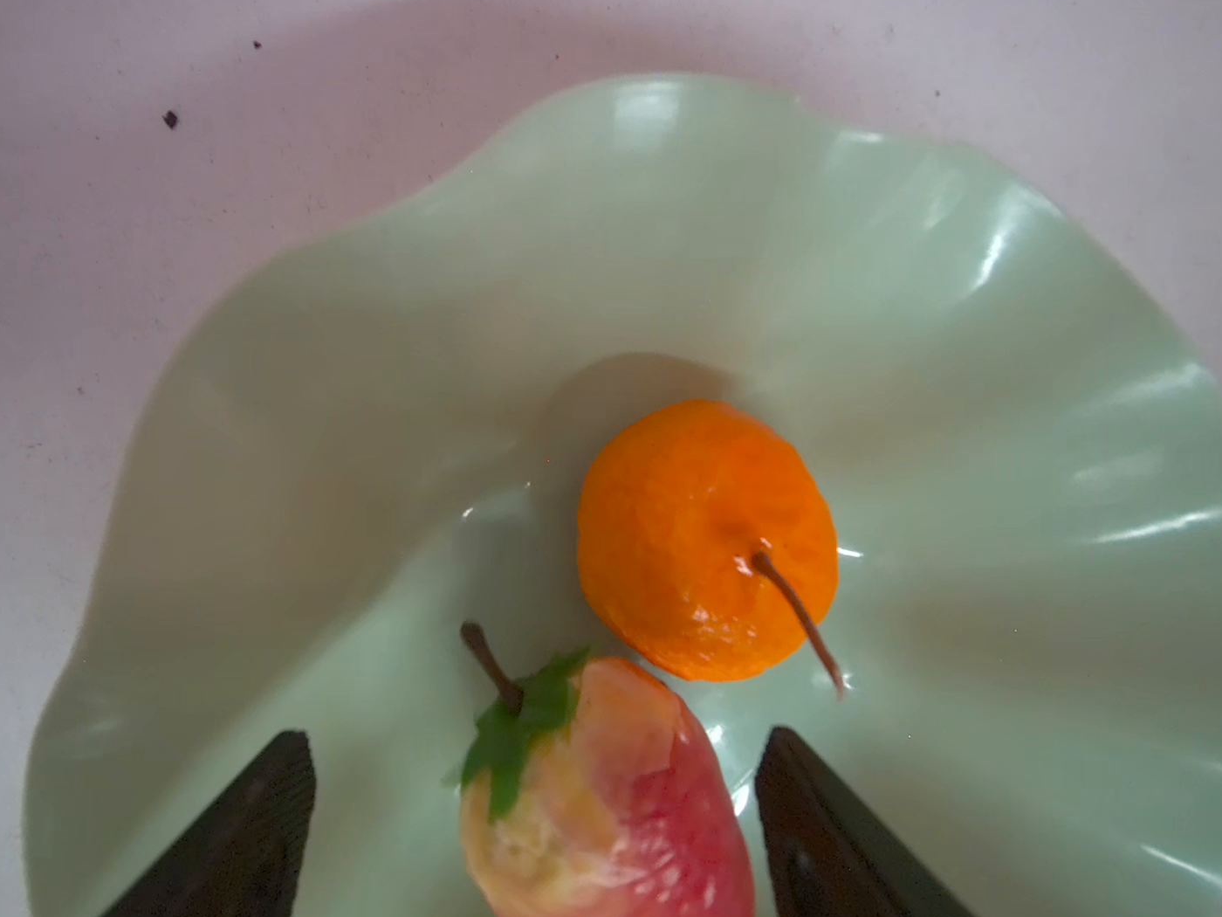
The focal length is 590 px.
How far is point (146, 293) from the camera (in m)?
0.145
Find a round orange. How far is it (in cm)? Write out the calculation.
Location: (699, 492)
Endpoints: (634, 425), (773, 665)
Span in the image = sqrt((773 - 634)^2 + (665 - 425)^2) = 277 px
Physical span: about 5.8 cm
Distance from the camera = focal length * physical span / span in the image = 590 * 5.8 / 277 = 12.4 cm
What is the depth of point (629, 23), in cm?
15.8
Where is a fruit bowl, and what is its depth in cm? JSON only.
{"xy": [909, 378], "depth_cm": 13.2}
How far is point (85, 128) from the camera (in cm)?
14.2
